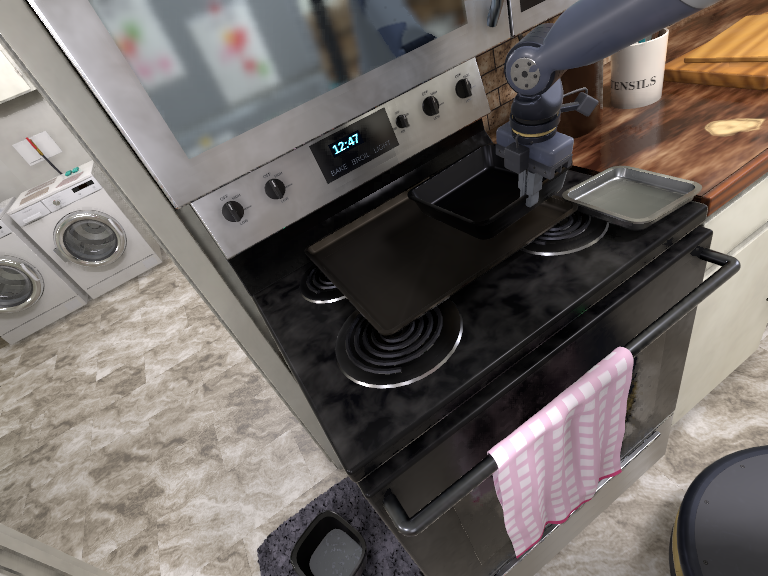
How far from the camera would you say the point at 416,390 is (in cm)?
61.8

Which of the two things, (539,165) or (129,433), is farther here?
(129,433)

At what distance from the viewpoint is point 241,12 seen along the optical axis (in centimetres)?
48.0

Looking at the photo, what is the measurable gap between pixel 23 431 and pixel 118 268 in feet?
4.608

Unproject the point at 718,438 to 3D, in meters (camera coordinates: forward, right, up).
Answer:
(1.259, 1.016, -0.457)

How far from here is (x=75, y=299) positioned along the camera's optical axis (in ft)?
10.806

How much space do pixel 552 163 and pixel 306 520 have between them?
4.610ft

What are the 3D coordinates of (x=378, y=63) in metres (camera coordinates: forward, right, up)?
(0.582, -0.008, 0.315)

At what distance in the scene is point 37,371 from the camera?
2.819m

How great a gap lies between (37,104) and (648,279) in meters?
4.208

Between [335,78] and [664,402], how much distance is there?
103.8 centimetres

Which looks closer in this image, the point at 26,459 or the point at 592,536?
the point at 592,536

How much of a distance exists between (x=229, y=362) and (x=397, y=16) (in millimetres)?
2048

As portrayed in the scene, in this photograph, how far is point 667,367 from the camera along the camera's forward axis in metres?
0.916

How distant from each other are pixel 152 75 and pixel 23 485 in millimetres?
2488

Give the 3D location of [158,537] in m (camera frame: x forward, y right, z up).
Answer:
(1.592, -0.866, -0.958)

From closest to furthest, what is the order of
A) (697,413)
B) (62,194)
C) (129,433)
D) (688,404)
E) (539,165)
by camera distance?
(539,165), (688,404), (697,413), (129,433), (62,194)

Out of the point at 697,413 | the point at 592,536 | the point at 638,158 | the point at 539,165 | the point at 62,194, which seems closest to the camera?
the point at 539,165

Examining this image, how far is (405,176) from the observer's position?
3.501 ft

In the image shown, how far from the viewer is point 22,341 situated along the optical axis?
3.237 meters

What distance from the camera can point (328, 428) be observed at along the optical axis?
61.5 cm

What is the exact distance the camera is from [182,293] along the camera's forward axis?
3.017 metres
